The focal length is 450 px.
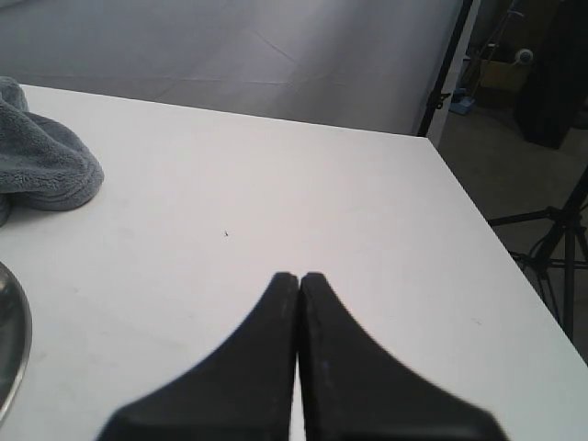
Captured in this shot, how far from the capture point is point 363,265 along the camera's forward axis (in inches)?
16.82

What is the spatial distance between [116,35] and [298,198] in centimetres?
76.6

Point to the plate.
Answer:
(11, 354)

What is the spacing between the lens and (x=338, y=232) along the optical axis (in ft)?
1.521

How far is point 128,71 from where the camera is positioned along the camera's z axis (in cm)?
108.3

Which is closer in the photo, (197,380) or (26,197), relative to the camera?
(197,380)

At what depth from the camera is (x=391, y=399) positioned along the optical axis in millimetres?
60

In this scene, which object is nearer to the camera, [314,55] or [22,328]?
[22,328]

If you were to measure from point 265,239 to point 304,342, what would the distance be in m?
0.341

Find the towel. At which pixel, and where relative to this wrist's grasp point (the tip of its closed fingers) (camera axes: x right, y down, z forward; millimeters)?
(40, 164), offset (-225, -67, 284)

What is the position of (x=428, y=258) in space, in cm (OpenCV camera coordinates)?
(13.5, 5.6, 45.4)

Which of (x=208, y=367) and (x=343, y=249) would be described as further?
(x=343, y=249)

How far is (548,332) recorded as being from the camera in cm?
39.5

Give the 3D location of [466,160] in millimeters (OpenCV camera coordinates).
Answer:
(942, -230, 2477)

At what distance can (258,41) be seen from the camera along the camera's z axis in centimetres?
107.5

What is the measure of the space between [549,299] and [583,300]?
24.6 cm

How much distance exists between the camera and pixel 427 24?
1.067m

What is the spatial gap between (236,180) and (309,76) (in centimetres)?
68.2

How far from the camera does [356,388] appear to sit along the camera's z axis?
6.4cm
